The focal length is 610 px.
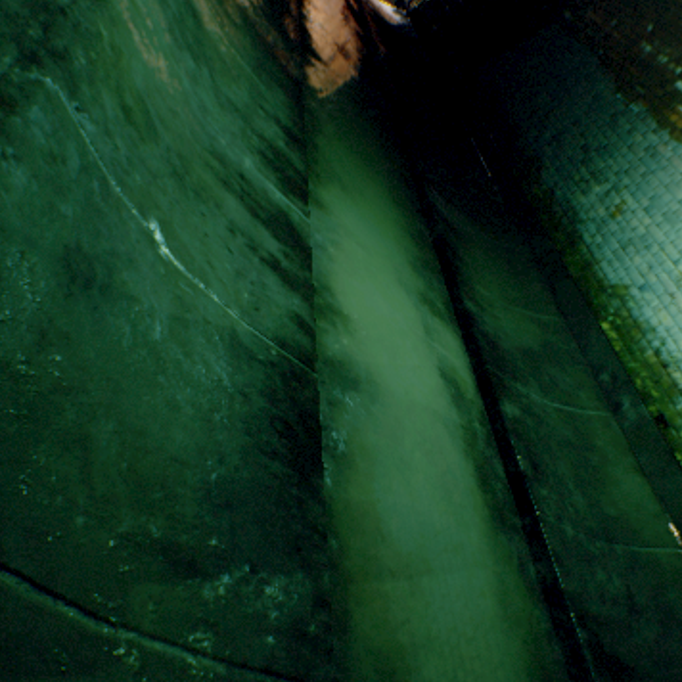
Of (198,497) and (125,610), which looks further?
(198,497)

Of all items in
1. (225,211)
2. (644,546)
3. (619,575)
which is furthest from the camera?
(644,546)

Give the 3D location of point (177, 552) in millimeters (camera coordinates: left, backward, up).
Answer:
(380, -1491, -509)

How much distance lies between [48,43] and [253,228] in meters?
1.13

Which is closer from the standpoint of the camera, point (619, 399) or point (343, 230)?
point (343, 230)

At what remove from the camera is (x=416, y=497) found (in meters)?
2.75

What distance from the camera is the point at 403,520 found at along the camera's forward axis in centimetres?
256

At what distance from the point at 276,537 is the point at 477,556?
1.39 metres

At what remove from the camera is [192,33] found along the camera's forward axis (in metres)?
3.45

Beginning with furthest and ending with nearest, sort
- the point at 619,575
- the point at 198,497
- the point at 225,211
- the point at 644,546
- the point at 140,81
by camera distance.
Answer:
the point at 644,546 → the point at 619,575 → the point at 225,211 → the point at 140,81 → the point at 198,497

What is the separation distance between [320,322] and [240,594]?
5.72ft

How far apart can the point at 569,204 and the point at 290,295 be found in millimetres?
5120

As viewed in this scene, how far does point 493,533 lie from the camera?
3.06 metres

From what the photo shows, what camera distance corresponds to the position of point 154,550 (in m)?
1.44

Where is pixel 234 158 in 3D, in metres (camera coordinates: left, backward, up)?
(0.49, -3.18, 0.88)

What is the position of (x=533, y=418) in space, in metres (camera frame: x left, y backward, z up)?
(-1.40, -4.24, -0.56)

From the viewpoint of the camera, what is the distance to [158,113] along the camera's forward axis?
2565mm

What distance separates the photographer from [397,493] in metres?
2.66

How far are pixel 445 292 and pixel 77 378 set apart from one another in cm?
392

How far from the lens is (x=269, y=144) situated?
3.73 metres

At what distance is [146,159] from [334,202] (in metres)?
2.23

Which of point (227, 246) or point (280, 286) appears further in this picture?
point (280, 286)

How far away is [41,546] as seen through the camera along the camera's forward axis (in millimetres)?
1191
